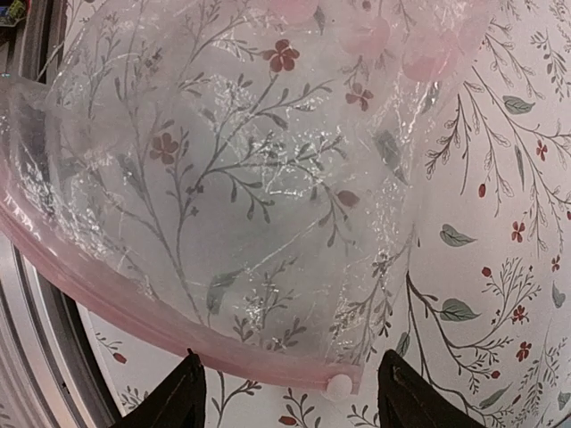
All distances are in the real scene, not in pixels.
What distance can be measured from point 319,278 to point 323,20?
0.14m

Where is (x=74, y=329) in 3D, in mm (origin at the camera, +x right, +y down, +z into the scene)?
(-131, 72, 146)

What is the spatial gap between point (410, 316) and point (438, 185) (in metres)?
0.07

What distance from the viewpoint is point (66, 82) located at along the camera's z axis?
0.449ft

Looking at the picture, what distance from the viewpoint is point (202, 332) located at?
145 millimetres

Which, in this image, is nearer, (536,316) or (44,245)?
(44,245)

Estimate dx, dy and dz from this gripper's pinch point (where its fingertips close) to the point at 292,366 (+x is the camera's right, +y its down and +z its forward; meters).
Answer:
(0.001, 0.029, 0.054)

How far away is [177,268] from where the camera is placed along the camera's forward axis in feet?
0.47

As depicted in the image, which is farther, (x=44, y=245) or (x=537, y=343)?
(x=537, y=343)

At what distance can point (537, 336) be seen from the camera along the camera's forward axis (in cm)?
16.0

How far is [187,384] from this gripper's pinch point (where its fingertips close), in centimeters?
3.5

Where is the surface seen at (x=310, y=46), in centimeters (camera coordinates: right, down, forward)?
(1.3, -8.8, 14.6)

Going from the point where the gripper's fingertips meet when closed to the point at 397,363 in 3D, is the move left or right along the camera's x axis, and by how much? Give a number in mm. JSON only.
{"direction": "right", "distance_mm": 32}

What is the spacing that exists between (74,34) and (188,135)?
113mm

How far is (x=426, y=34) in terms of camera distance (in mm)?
150

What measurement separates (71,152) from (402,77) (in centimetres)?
18.9

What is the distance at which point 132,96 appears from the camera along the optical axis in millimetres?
140

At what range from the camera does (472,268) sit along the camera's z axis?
154mm

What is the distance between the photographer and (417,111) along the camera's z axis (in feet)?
0.49

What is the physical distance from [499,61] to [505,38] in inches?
0.99

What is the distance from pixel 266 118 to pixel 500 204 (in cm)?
14.8

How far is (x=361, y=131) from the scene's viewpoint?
0.15 meters

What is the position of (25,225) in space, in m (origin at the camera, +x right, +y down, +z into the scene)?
(-0.149, 0.007, 0.129)

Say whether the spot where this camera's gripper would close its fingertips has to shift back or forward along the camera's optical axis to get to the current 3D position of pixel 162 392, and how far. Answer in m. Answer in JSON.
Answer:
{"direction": "back", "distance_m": 0.026}
